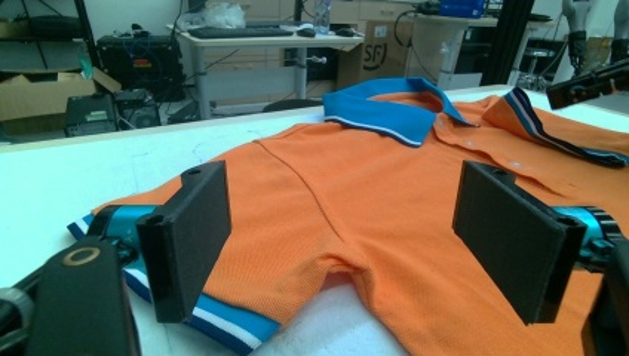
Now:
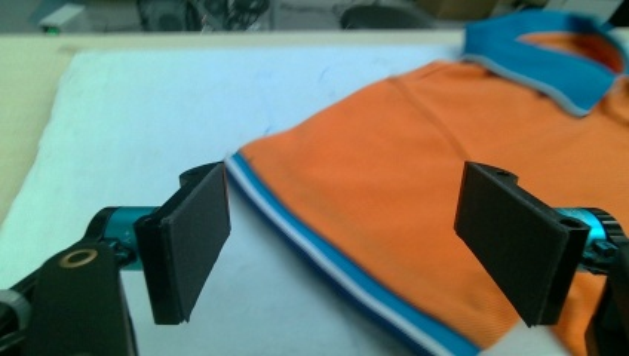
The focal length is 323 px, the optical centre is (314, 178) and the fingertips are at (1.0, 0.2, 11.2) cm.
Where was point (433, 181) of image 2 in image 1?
[277, 209]
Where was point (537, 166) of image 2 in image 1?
[377, 185]
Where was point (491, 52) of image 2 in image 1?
[341, 111]
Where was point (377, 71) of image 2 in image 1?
[245, 139]
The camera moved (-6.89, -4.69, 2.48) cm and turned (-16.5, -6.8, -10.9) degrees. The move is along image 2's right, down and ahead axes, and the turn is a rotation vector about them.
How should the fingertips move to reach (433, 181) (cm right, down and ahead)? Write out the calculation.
In image 1: (277, 209)
Lens distortion: small
Without the rotation = (277, 209) rotated by (16.5, 6.8, 10.9) degrees = (319, 112)
Parallax in x = 319 - 433 = -114 px
Pixels from centre = 319 - 314 = 5 px
Depth = (focal length * move right - pixels from centre * move ahead) / parallax = (323 * (-6.89) - 5 * 2.48) / (-114) = (-2225.47 - 12.4) / (-114) = -2237.87 / (-114) = 19.6 cm
Right of the camera = (x - centre x) * depth / focal length = (433 - 314) * 19.6 / 323 = 7.2 cm
Down from the camera = (y - centre y) * depth / focal length = (181 - 178) * 19.6 / 323 = 0.2 cm
From the fingertips = (right, down, depth) - fingertips = (7.2, 0.2, 19.6) - (1.0, 0.2, 11.2) = (6.2, 0.0, 8.4) cm
Is that point where the fingertips would close? no
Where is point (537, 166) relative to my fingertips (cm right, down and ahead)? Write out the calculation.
In image 1: (377, 185)
Lens distortion: small
Without the rotation = (377, 185) rotated by (16.5, 6.8, 10.9) degrees = (427, 106)
Parallax in x = 427 - 537 = -110 px
Pixels from centre = 427 - 314 = 113 px
Depth = (focal length * move right - pixels from centre * move ahead) / parallax = (323 * (-6.89) - 113 * 2.48) / (-110) = (-2225.47 - 280.24) / (-110) = -2505.71 / (-110) = 22.8 cm
Right of the camera ≈ 15.9 cm
Down from the camera ≈ -0.8 cm
From the fingertips = (right, down, depth) - fingertips = (15.9, -0.8, 22.8) - (1.0, 0.2, 11.2) = (14.9, -1.0, 11.6) cm
Is that point where the fingertips would close? no
